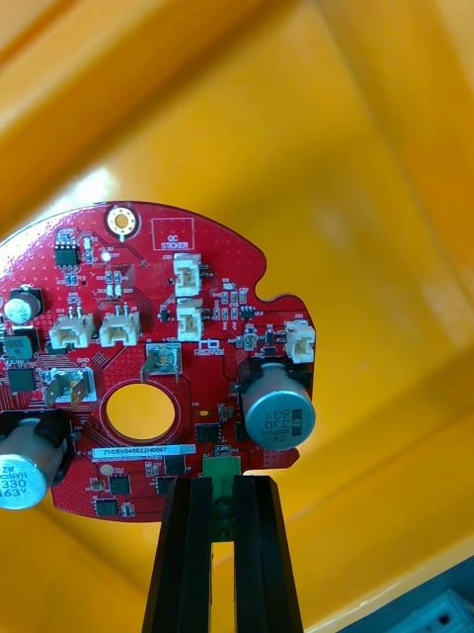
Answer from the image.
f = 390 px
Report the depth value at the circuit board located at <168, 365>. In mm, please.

103 mm

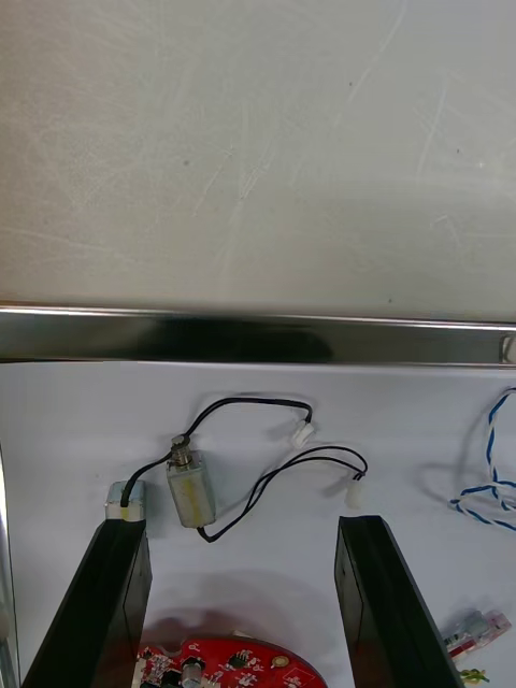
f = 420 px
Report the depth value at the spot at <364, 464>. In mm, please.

143 mm

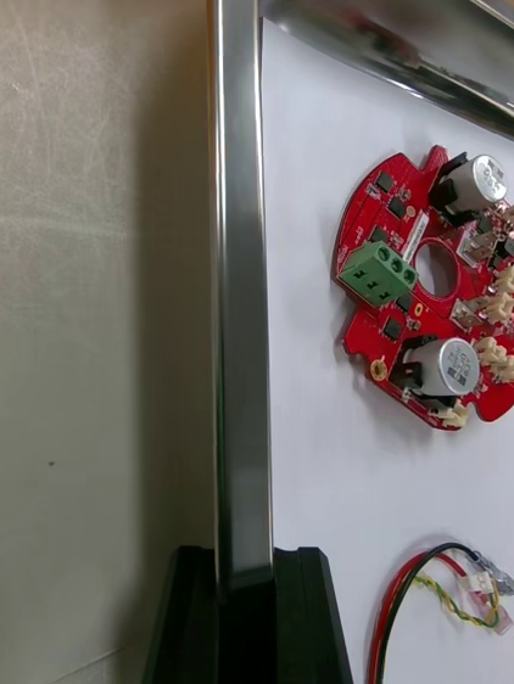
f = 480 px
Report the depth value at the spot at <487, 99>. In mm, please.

188 mm

